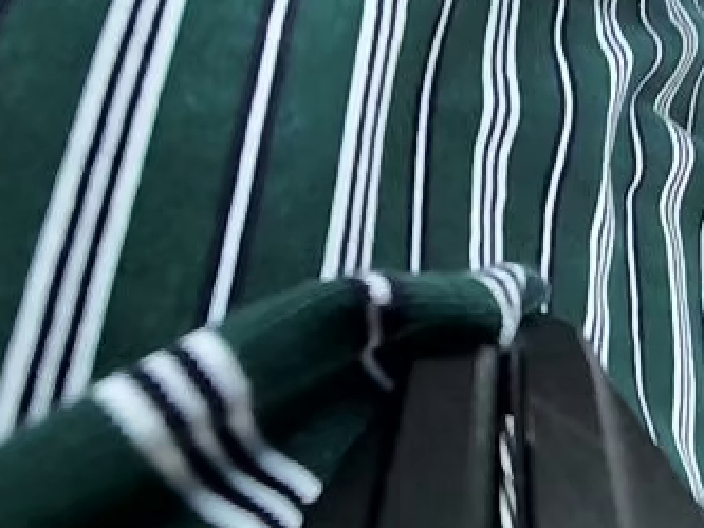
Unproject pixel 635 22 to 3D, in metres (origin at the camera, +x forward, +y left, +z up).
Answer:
(0.214, -0.099, 0.085)

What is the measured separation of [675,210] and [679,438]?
2.93 inches

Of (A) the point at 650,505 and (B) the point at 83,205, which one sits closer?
(A) the point at 650,505

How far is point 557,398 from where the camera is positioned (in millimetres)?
66

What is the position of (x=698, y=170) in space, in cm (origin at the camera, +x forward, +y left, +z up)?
(20.8, -12.0, 3.3)

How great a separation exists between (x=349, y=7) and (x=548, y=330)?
102 millimetres

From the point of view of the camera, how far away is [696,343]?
0.19 metres

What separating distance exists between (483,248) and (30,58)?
0.10 metres

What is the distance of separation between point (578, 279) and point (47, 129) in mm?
127

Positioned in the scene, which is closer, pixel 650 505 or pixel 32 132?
pixel 650 505

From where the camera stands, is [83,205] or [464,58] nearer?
[83,205]

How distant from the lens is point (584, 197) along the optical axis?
0.18m

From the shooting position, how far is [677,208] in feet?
0.66

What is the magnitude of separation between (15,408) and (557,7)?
174 mm

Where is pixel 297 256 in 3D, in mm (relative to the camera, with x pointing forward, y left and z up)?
(126, 10, 1)

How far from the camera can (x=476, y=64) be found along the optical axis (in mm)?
166

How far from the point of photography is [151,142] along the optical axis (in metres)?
0.12

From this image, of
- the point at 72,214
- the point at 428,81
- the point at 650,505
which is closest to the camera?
the point at 650,505

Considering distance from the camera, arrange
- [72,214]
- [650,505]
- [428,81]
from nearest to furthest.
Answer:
[650,505]
[72,214]
[428,81]

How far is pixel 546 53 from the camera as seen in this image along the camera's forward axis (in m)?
0.18

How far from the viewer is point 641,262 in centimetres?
18.7

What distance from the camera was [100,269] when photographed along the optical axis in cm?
11.2

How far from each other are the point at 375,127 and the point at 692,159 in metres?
0.13
